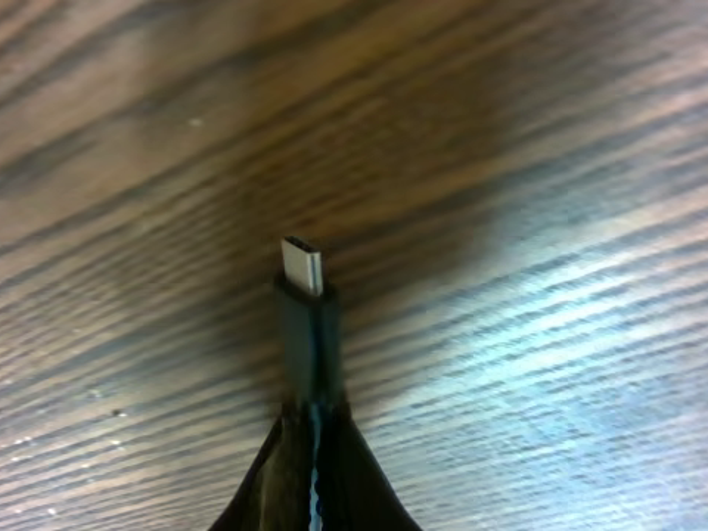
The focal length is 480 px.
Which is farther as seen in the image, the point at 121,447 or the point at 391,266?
the point at 121,447

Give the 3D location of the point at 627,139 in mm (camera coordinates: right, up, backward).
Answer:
(37, 17, -67)

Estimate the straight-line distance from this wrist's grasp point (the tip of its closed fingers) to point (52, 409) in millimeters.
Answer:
58

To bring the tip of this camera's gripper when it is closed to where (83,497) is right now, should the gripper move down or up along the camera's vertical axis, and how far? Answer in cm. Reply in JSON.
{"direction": "down", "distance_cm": 2.2}

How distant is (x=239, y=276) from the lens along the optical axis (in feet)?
0.26

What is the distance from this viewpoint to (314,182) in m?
0.07

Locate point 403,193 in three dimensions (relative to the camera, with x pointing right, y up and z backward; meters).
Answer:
(0.007, 0.011, -0.072)

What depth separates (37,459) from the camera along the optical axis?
10.5cm

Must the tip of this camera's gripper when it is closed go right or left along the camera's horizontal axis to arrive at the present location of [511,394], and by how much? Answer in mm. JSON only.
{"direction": "right", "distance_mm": 34}

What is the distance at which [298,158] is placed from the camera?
70 millimetres

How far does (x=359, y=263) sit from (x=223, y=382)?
3.7cm

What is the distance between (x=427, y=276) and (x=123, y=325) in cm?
5.6

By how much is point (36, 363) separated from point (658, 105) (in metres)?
0.11

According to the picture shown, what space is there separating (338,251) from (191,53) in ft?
0.12

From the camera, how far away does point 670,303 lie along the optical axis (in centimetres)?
7.9

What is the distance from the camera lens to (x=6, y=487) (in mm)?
111

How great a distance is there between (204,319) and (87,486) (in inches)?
2.41

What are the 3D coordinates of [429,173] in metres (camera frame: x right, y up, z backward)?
(0.011, 0.013, -0.070)

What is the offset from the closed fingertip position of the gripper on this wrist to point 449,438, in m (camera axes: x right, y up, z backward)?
(0.024, 0.000, -0.001)

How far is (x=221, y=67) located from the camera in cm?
6.4

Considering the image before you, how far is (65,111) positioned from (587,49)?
0.07 metres

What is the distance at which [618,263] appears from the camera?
0.249ft

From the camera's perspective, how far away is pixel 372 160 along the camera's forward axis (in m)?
0.07

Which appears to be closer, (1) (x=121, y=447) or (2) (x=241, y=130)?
(2) (x=241, y=130)

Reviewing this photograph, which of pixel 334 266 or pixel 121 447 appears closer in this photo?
pixel 334 266
